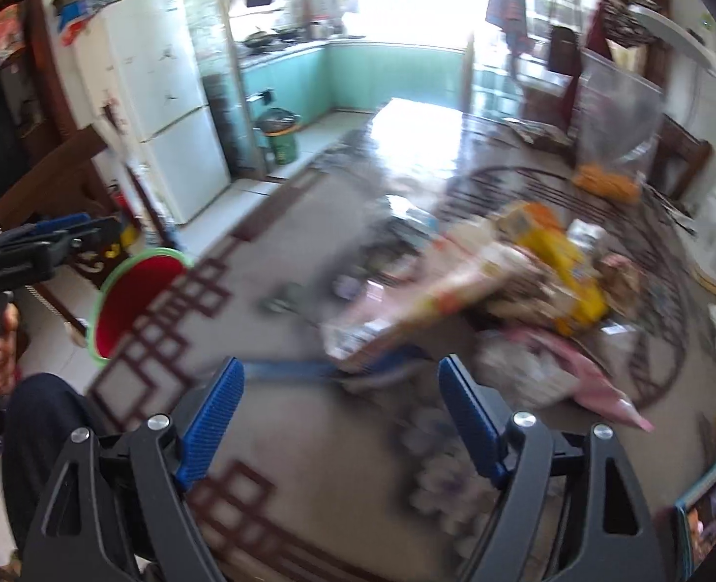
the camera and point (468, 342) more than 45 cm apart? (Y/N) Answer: N
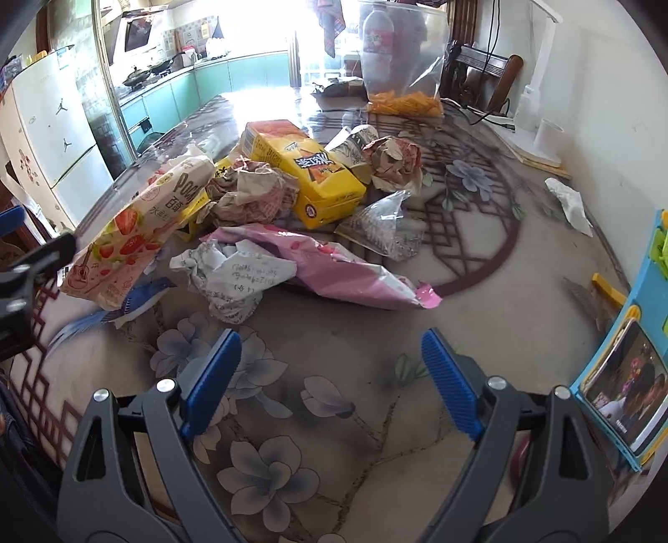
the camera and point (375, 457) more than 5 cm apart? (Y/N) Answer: Y
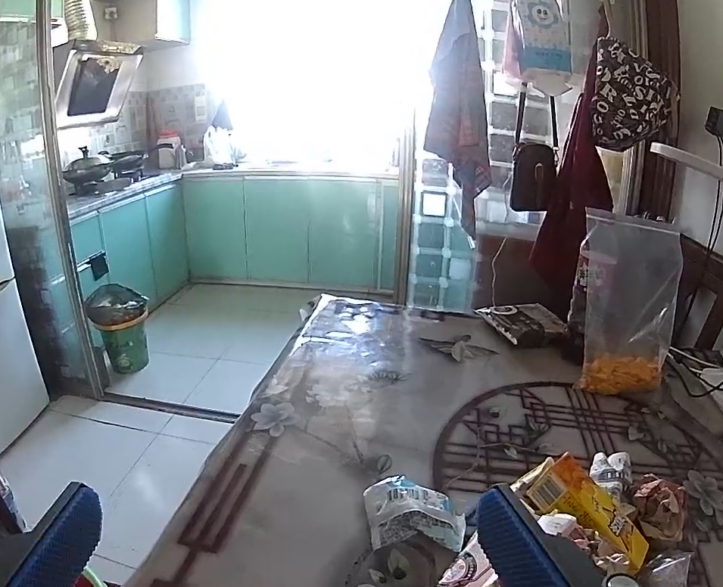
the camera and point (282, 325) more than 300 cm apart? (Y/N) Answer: N
